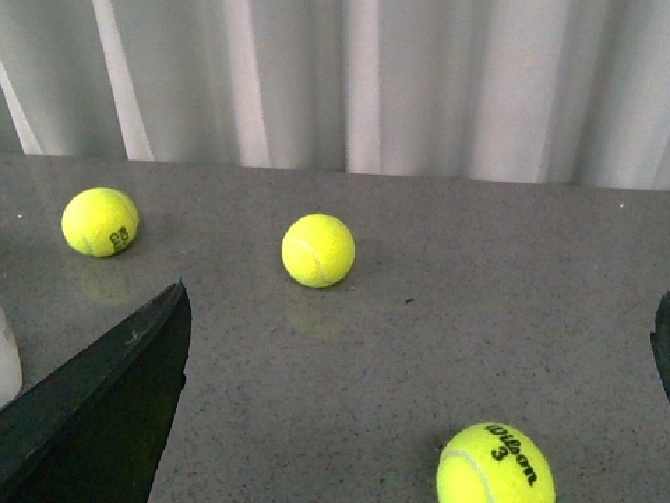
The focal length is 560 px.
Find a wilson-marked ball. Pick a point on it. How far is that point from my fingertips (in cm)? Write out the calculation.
Where the fingertips would meet: at (411, 303), depth ≈ 10.0 cm
Wilson-marked ball: at (493, 470), depth ≈ 30.1 cm
Ahead = object depth − fingertip depth = 30.1 − 10.0 = 20.1 cm
Right of the fingertips ≈ 6.1 cm
Down from the fingertips ≈ 13.6 cm
Straight-line distance = √(ahead² + right² + down²) = √(20.1² + 6.1² + 13.6²) = 25.0 cm
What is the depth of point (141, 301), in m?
0.507
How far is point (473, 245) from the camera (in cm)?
58.6
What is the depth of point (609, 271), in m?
0.554
